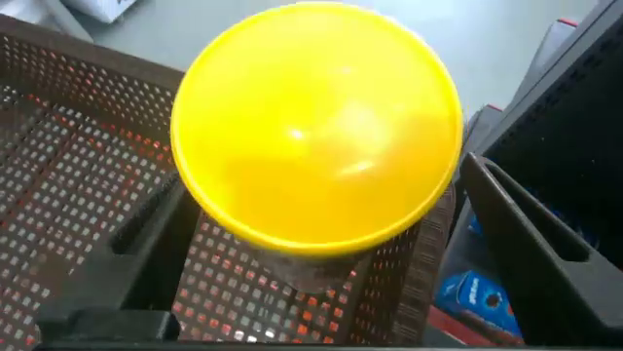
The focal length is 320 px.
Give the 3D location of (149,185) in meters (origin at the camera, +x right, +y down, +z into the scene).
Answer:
(-0.144, 0.005, 0.282)

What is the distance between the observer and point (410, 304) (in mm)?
179

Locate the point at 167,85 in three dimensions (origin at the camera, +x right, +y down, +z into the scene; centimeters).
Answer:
(-10.7, -7.0, 23.6)

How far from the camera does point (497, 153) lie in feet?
1.86

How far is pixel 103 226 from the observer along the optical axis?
27.0 centimetres

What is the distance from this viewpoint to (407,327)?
0.572ft

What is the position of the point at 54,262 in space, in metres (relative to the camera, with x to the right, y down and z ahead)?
(-0.211, 0.068, 0.259)

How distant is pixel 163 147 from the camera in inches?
11.66

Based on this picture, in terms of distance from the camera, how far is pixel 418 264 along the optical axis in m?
0.19

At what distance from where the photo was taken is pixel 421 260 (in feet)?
0.61

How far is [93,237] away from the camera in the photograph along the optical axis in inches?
10.48

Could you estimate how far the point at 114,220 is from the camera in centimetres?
27.1
